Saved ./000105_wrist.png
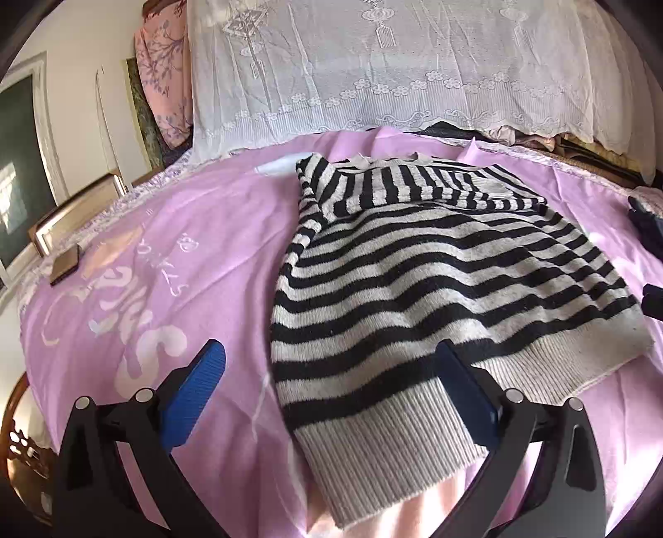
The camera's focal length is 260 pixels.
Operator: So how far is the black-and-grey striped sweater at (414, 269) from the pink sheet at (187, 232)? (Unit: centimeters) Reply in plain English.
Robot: About 30.9 centimetres, straight-line.
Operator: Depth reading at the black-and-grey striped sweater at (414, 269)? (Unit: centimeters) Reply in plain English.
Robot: It's about 17.8 centimetres away.
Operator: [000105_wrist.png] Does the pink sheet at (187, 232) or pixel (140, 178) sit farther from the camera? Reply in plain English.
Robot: That's pixel (140, 178).
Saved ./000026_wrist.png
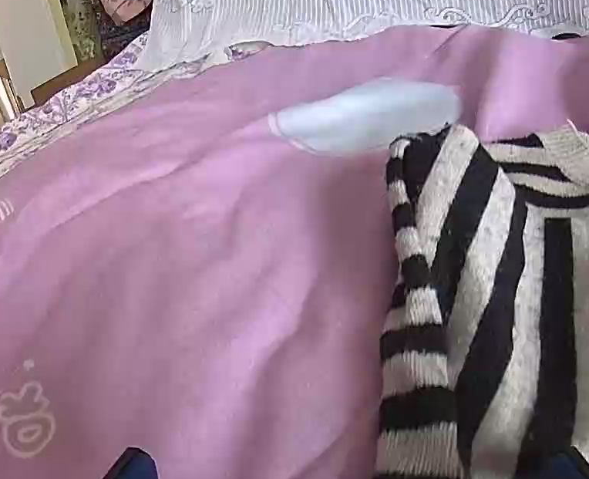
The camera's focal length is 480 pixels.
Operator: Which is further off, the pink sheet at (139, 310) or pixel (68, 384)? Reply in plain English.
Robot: Probably the pink sheet at (139, 310).
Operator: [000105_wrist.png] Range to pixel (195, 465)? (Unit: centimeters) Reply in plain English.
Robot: It's 9.7 centimetres away.
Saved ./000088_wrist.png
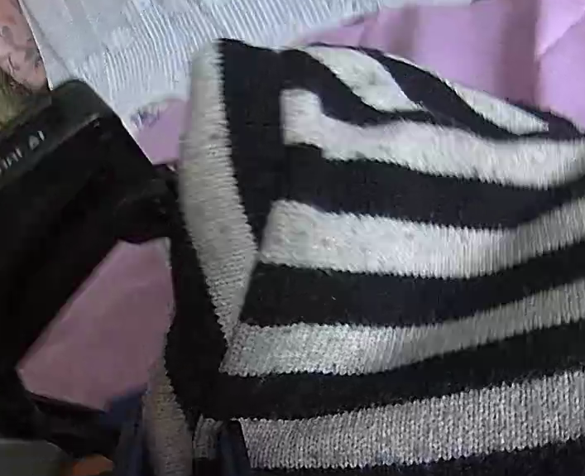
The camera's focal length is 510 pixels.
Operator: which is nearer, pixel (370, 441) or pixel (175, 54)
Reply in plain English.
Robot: Should be pixel (370, 441).
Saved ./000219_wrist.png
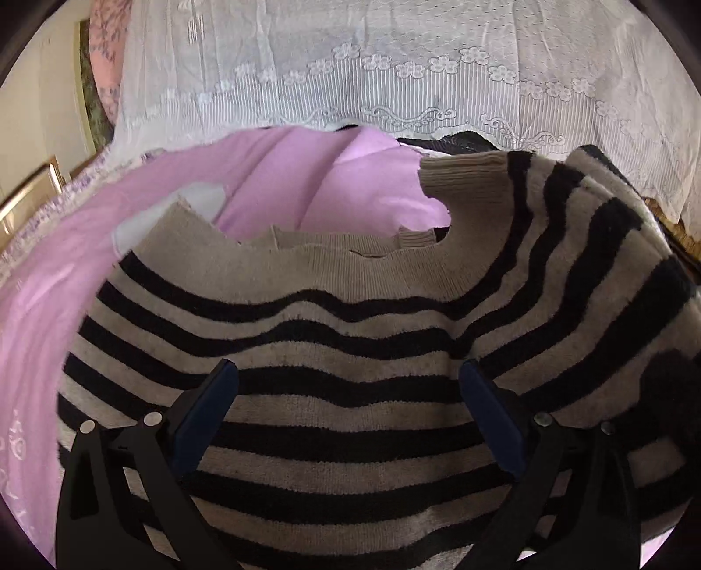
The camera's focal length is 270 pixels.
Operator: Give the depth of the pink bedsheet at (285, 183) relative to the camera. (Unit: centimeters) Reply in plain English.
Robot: It's 28.7 centimetres away.
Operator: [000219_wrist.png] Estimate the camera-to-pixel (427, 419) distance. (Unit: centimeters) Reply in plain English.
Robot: About 11.4 centimetres from the camera.
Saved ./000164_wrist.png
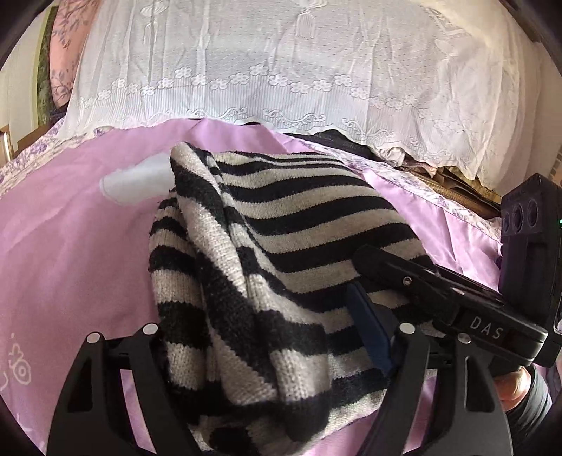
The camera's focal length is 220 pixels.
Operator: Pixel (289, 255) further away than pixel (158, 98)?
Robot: No
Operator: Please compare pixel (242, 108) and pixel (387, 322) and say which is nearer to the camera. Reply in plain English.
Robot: Pixel (387, 322) is nearer the lens.
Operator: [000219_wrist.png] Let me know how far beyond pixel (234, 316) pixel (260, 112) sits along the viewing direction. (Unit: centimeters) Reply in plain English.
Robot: Roughly 29.5 centimetres.
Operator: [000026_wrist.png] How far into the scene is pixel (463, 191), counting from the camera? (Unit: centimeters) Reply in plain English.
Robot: Close to 18.4 centimetres.
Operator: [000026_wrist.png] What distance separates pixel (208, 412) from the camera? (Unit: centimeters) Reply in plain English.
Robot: Looks like 16.6 centimetres.
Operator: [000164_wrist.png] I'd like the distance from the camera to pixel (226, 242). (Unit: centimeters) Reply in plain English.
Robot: Somewhere near 8.7 centimetres.
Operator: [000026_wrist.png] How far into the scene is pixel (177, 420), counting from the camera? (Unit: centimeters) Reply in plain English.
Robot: 16.5 centimetres or so.
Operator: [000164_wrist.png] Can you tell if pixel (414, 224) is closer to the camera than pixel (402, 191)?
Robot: Yes
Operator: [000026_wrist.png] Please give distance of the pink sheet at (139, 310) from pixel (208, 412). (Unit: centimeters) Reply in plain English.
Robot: Approximately 7.7 centimetres.
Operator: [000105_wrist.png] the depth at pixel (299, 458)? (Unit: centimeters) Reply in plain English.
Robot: Looks like 10.2 centimetres.
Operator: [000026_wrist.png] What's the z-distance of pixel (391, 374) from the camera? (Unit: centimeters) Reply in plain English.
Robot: About 14.8 centimetres from the camera.
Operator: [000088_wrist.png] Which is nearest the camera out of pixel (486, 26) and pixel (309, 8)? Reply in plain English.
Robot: The nearer one is pixel (486, 26).
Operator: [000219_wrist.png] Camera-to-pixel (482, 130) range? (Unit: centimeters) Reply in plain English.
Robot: I'd estimate 39.8 centimetres.
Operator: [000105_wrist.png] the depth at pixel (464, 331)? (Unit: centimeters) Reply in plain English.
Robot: About 13.0 centimetres from the camera.
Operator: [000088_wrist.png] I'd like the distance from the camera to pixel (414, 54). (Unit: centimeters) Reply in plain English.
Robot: It's roughly 36.9 centimetres from the lens.
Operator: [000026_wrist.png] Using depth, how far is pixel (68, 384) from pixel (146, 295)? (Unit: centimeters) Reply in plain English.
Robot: Close to 6.1 centimetres.
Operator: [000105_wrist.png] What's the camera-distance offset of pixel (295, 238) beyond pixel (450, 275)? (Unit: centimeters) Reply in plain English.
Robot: About 6.3 centimetres.
